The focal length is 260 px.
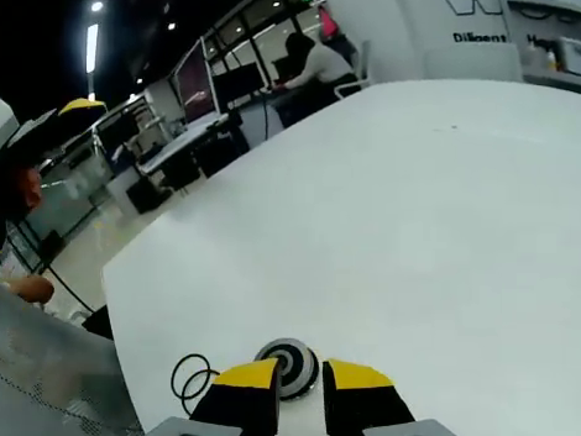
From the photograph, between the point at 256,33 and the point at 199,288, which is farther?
the point at 256,33

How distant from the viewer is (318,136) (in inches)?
22.32

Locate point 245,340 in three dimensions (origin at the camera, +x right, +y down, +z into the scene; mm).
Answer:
(-37, 98, 192)

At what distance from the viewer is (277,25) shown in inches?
120.47

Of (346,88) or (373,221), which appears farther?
(346,88)

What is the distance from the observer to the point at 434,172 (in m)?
0.29

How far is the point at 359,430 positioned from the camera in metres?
0.05

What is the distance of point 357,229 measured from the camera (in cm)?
25.5

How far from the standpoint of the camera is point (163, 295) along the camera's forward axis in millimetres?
284

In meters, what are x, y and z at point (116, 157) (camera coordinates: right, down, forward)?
(-2.537, -0.911, 3.139)

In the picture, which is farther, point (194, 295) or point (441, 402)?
point (194, 295)

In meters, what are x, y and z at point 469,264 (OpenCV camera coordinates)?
(0.138, 0.035, 0.166)

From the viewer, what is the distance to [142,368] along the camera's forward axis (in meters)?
0.20

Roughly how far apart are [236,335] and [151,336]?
0.11 m

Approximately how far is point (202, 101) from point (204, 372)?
710 mm

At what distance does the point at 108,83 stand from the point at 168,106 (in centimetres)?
149.6

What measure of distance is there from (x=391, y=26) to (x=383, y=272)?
94.83 inches

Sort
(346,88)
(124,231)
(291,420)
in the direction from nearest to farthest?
1. (291,420)
2. (346,88)
3. (124,231)

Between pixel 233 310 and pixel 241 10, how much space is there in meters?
4.50

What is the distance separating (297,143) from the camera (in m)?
0.58

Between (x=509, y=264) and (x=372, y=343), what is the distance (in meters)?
0.12

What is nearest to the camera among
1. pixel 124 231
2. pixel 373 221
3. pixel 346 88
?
pixel 373 221

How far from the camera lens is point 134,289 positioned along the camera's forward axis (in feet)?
1.06
